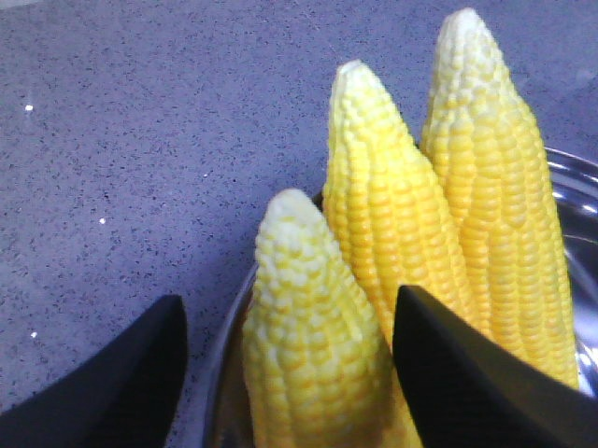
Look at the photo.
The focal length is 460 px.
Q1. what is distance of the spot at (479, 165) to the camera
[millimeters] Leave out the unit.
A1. 155

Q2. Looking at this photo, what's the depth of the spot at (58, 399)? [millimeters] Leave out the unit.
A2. 72

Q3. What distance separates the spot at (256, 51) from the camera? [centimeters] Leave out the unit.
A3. 39.6

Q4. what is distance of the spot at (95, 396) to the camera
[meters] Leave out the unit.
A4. 0.073

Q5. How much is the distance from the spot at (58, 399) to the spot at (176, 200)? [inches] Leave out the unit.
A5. 9.7

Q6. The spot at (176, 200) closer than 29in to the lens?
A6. Yes

